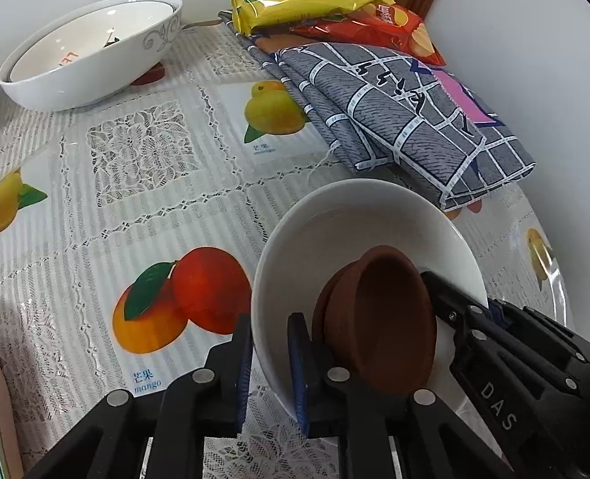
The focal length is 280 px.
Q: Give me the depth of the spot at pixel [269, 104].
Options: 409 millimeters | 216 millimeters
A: 216 millimeters
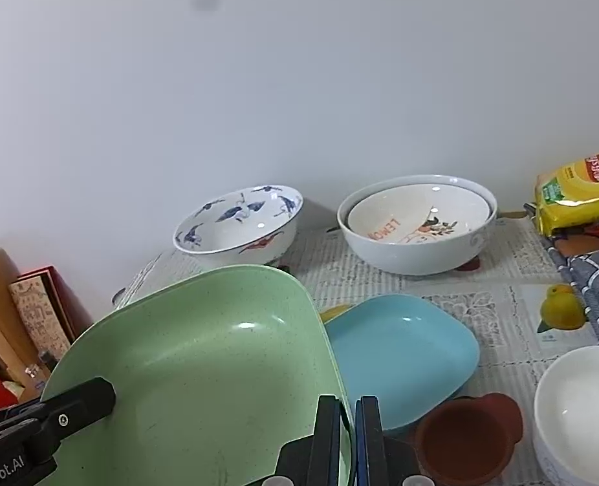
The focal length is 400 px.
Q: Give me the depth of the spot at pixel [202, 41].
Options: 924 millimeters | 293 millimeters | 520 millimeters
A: 520 millimeters
